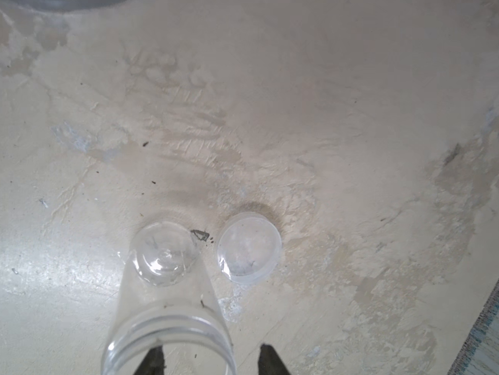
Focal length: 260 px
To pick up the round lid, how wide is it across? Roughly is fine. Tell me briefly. About 6 centimetres.
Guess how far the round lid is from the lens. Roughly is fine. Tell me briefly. 21 centimetres.
